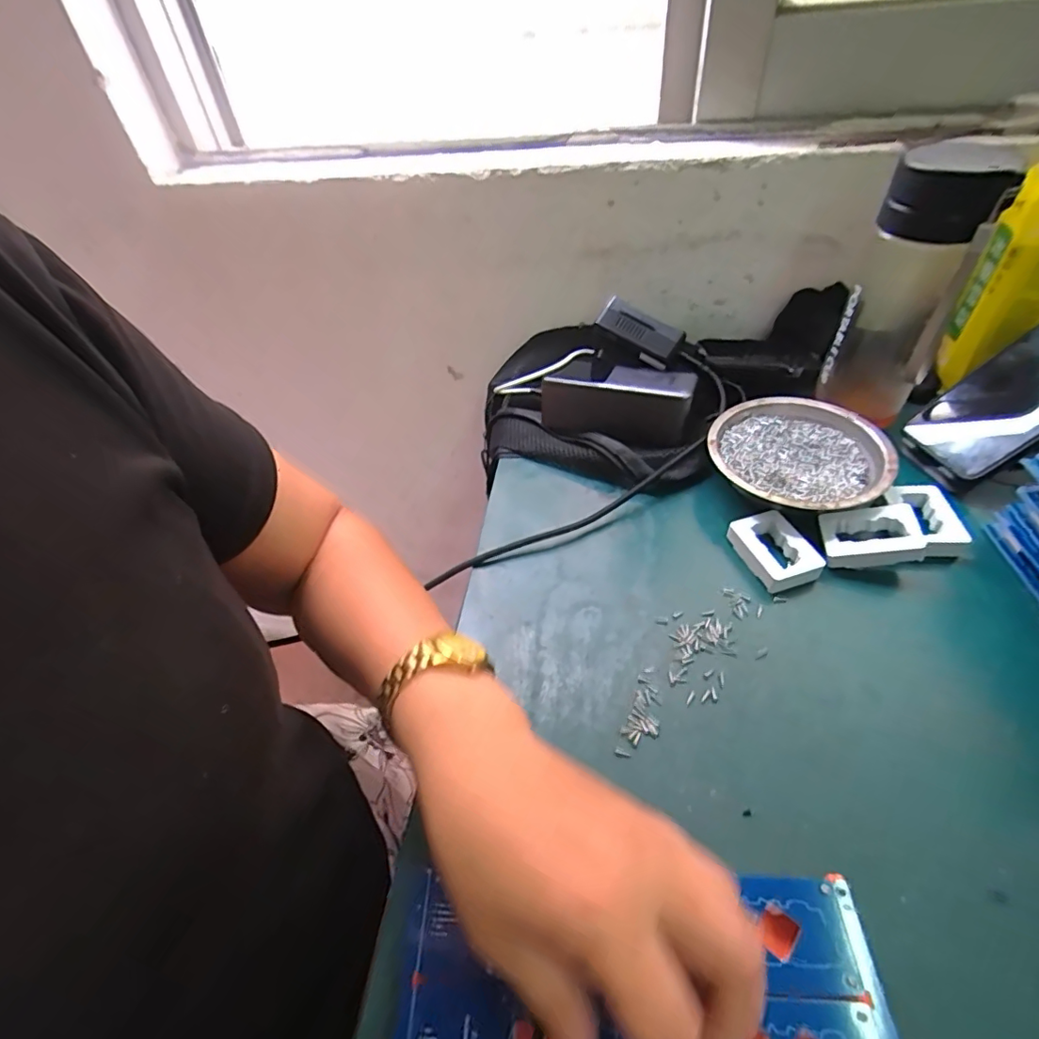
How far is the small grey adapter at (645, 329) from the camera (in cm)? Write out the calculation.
Edge pixels: (602, 310), (677, 349)
Physical span ≈ 7.4 cm
Span in pixels = √((677 - 602)² + (349 - 310)²) = 85 px
Focal length ≈ 540 px
Distance = focal length × physical span / span in pixels = 540 × 7.4 / 85 = 47.0 cm
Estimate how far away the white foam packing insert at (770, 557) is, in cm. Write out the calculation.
Edge pixels: (745, 517), (804, 585)
Physical span ≈ 6.3 cm
Span in pixels = √((804 - 745)² + (585 - 517)²) = 90 px
Distance = focal length × physical span / span in pixels = 540 × 6.3 / 90 = 37.8 cm
